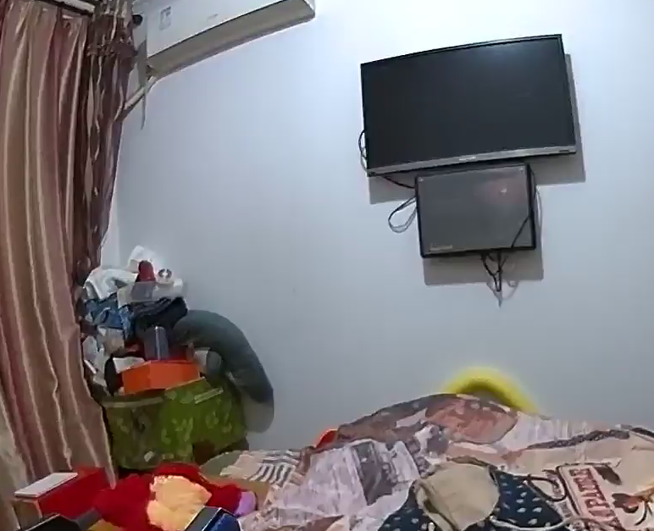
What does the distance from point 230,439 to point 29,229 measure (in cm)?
121.4

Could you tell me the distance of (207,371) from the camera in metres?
1.973

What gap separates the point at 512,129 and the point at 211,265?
4.364 feet

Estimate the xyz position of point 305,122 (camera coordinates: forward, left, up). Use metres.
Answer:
(2.038, 0.105, 0.570)

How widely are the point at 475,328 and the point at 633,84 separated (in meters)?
1.046

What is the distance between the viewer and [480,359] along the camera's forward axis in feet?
5.745

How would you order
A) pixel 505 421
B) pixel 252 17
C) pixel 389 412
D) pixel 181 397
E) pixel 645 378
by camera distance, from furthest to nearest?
pixel 252 17 → pixel 181 397 → pixel 645 378 → pixel 389 412 → pixel 505 421

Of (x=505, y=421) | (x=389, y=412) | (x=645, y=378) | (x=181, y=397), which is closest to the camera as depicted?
(x=505, y=421)

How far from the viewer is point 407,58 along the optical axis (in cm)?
179.5

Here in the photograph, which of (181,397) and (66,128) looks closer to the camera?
(181,397)

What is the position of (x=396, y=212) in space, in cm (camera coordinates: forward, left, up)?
(187.8, -24.8, 19.1)

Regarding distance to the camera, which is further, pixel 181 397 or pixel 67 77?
pixel 67 77

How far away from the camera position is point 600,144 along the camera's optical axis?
5.124ft

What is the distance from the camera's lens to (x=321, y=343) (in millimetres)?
2012

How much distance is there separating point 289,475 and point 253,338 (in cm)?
92.1

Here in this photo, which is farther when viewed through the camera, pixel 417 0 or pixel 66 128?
pixel 66 128

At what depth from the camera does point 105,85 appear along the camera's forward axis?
2300mm

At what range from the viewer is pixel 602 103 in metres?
1.553

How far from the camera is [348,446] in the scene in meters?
1.005

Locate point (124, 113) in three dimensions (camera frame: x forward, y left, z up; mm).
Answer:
(2449, 1060, 792)

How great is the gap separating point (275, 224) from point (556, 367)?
1.203 m

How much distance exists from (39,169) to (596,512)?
7.422 feet

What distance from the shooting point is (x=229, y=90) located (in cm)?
220.7
